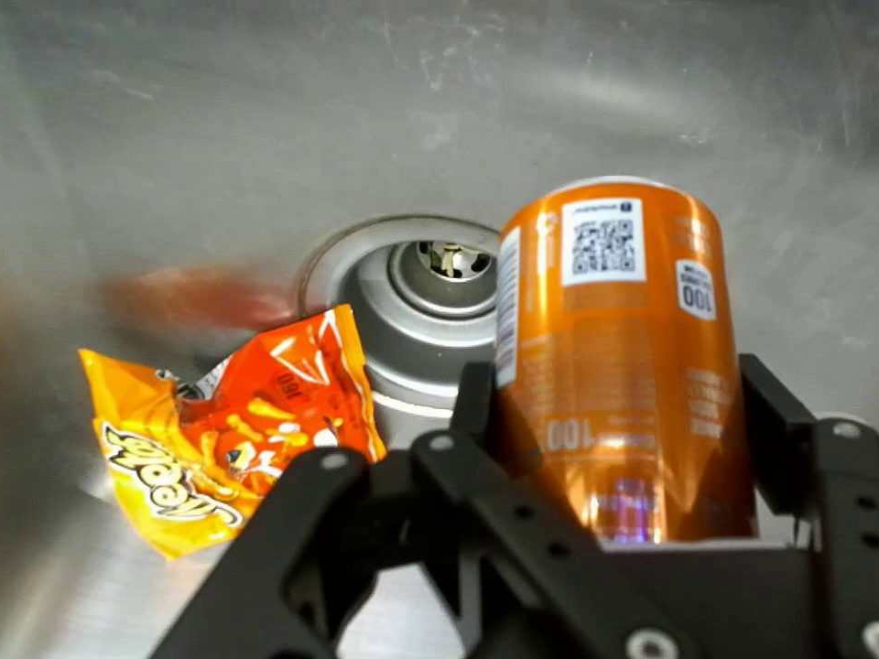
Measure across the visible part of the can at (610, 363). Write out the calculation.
Physical size ≈ 5.2 cm
Edge pixels: (496, 376), (735, 350)
Size in the image = √((735 − 496)² + (376 − 350)²) = 240 px
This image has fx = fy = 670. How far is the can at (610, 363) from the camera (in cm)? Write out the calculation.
Depth = focal length × physical size ÷ size in the image = 670 × 5.2 ÷ 240 = 14.5 cm
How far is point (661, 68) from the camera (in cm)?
18.7
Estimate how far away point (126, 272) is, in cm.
25.9
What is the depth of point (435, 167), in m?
0.220
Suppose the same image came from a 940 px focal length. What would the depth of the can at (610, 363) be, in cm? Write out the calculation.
Depth = focal length × physical size ÷ size in the image = 940 × 5.2 ÷ 240 = 20.4 cm
